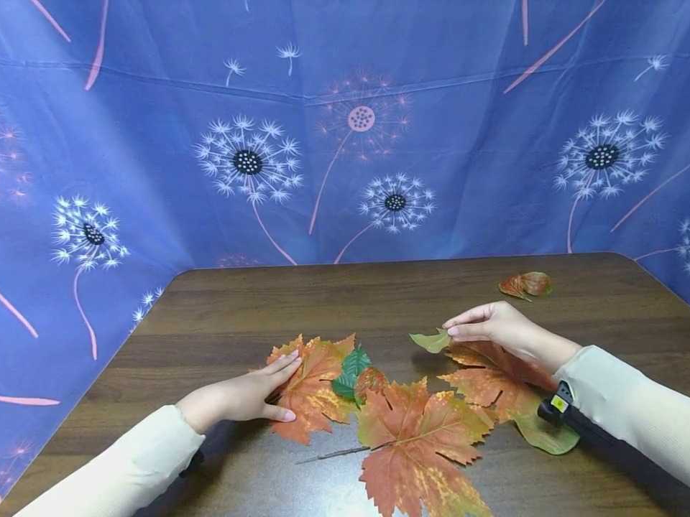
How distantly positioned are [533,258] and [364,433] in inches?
22.48

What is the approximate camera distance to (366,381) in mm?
469

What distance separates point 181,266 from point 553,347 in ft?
2.390

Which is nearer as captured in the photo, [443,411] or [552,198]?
[443,411]

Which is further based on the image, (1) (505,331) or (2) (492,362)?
(2) (492,362)

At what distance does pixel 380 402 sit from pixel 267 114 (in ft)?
1.646

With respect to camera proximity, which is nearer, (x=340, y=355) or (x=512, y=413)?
(x=512, y=413)

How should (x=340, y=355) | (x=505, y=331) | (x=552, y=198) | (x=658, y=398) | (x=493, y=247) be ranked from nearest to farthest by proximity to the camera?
(x=658, y=398), (x=505, y=331), (x=340, y=355), (x=552, y=198), (x=493, y=247)

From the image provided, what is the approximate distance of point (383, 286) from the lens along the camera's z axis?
0.698 m

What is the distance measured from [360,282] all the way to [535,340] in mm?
377

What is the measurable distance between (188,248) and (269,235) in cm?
19.5

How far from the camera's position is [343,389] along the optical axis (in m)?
0.487

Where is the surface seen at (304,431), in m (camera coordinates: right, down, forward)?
(-0.054, 0.255, 0.444)

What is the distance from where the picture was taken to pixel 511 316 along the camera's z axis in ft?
1.415

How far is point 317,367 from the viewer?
519 millimetres

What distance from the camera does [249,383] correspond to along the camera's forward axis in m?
0.435

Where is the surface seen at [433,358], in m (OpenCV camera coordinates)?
(0.143, 0.178, 0.530)

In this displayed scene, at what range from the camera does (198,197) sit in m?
0.643

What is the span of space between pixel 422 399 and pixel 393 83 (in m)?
0.503

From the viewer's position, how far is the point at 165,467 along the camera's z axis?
325 millimetres

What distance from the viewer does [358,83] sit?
484 mm

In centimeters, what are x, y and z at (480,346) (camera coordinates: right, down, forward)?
(21.9, 15.7, 53.2)

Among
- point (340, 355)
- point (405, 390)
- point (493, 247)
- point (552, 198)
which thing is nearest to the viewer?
point (405, 390)
